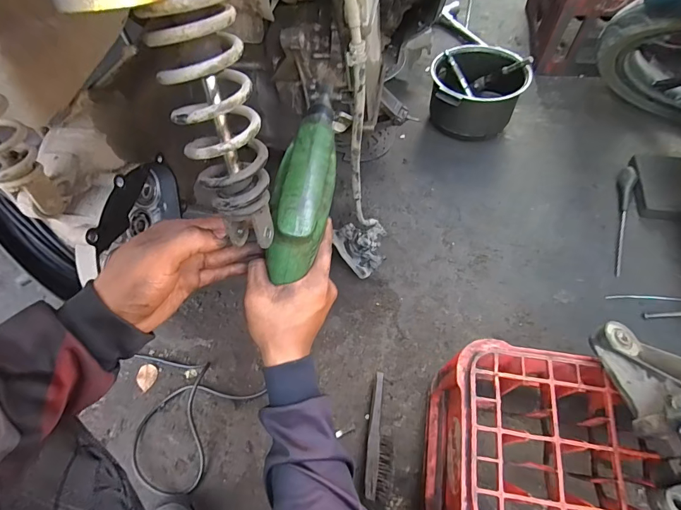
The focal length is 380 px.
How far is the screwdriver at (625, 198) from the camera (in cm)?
88.0
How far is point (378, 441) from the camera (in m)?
0.648
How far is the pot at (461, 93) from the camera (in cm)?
100.8
